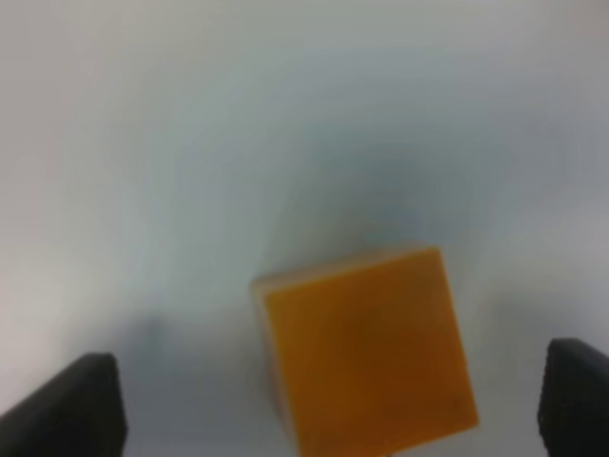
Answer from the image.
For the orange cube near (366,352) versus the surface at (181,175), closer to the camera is the orange cube near (366,352).
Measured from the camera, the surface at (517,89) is 17.9 cm away.
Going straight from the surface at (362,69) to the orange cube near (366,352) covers 8.6 cm.
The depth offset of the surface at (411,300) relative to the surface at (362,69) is -4.4 cm.
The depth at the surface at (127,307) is 15.4 cm.
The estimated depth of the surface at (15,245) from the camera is 15.0 cm.
